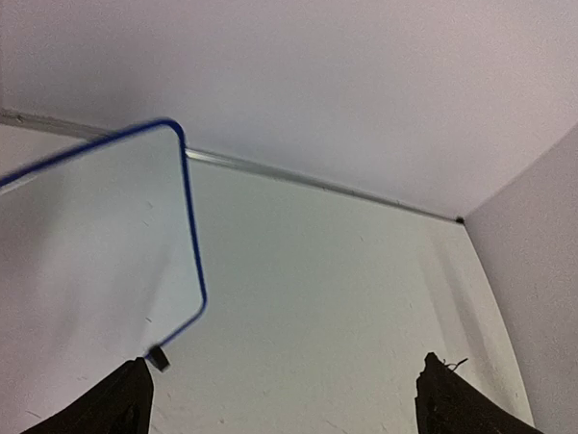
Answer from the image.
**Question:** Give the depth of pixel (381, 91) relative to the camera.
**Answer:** 20.0 in

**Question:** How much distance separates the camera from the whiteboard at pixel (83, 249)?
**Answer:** 7.7 in

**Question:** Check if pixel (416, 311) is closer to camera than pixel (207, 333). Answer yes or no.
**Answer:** no

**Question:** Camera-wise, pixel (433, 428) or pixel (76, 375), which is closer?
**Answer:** pixel (433, 428)

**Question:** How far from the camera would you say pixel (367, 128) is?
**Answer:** 22.5 in

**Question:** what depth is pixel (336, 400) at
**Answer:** 14.9 in

